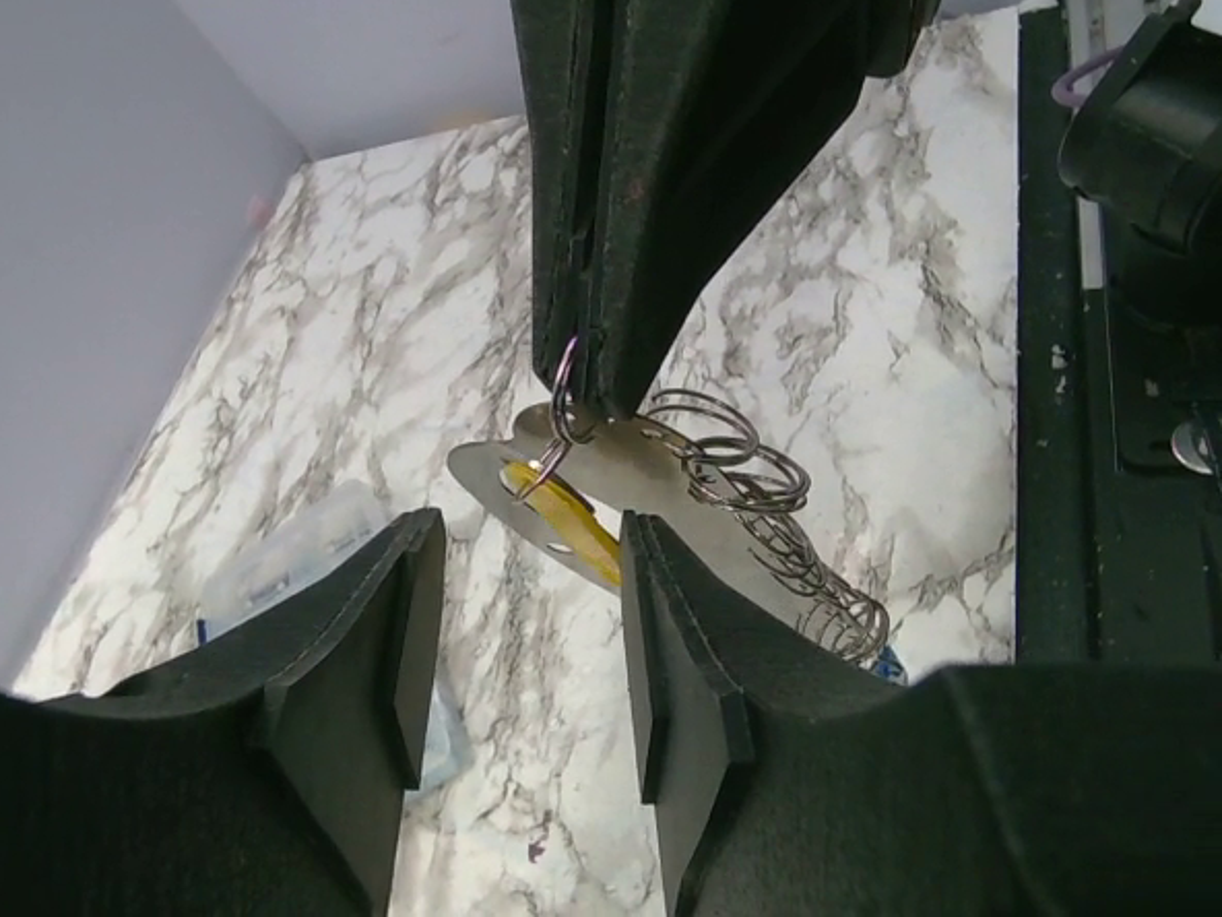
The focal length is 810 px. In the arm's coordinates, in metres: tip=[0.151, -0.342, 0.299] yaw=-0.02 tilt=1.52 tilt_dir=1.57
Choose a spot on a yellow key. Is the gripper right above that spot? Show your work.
Yellow key: pixel (550, 502)
Going straight down, the gripper lands at: (828, 822)
Error right in the picture ~ 0.000 m
Error up in the picture ~ 0.011 m
Picture right, in the arm's axes = (cos(yaw), sin(yaw)) = (cos(-0.02), sin(-0.02)) = (1.000, -0.020)
Picture up, in the arm's axes = (-sin(yaw), cos(yaw)) = (0.020, 1.000)
Move = error right * picture right + error up * picture up = 0.000 * (1.000, -0.020) + 0.011 * (0.020, 1.000) = (0.000, 0.011) m
Goal = tip + move = (0.151, -0.342) + (0.000, 0.011) = (0.151, -0.331) m
Distance to move = sqrt(0.000**2 + 0.011**2) = 0.011 m
Lined up (within 0.02 m)? 0.011 < 0.02, so yes
